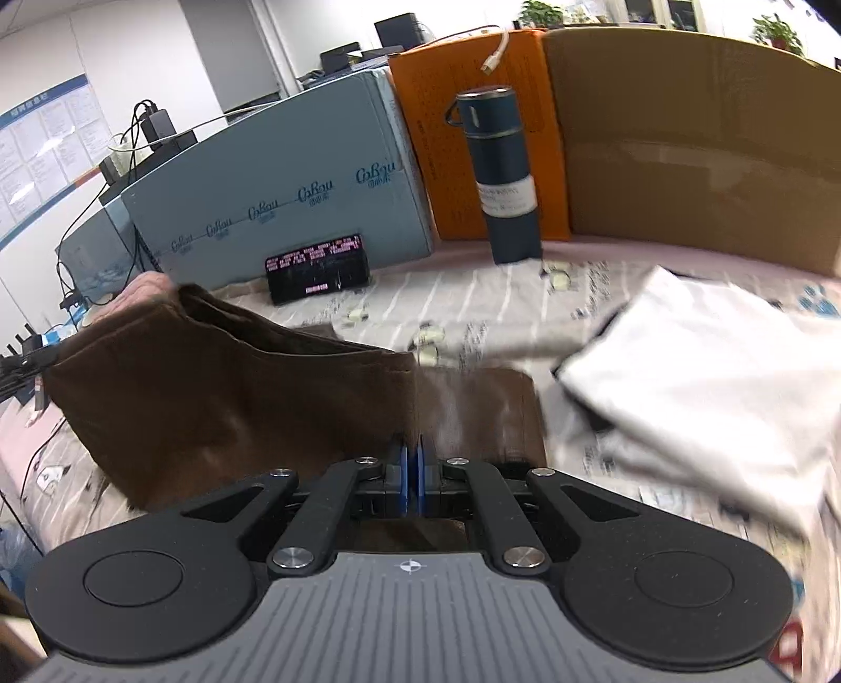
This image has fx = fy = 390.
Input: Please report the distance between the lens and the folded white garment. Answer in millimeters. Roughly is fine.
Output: Approx. 237 millimeters
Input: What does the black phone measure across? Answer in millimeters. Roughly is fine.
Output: Approx. 75 millimeters
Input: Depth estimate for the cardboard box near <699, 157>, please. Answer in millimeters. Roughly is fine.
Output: Approx. 317 millimeters
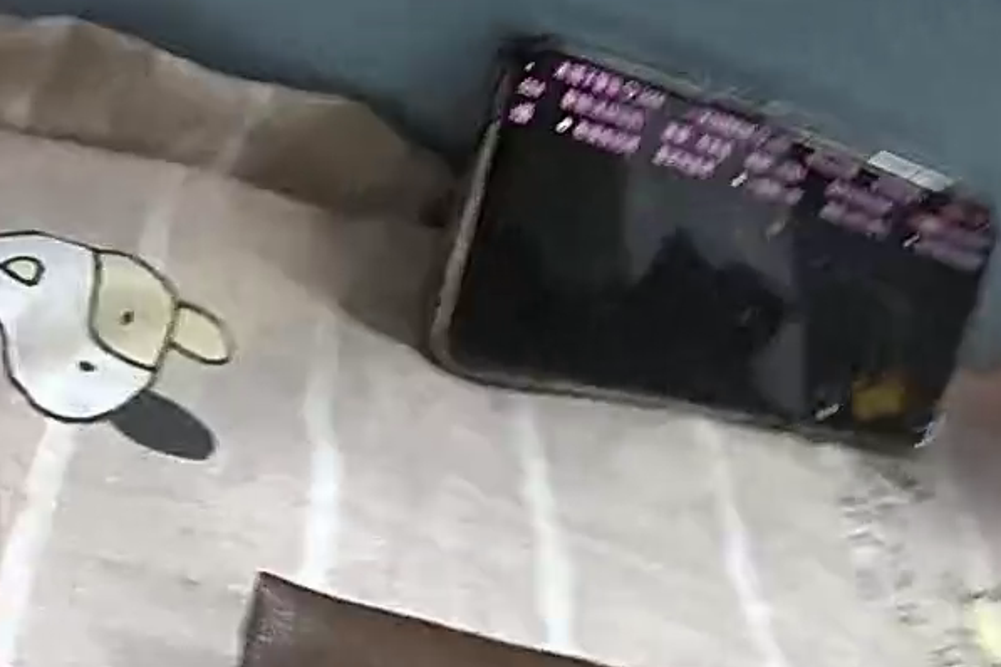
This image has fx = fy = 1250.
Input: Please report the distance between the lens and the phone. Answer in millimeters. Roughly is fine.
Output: Approx. 290 millimeters
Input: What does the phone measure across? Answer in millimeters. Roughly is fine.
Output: Approx. 74 millimeters
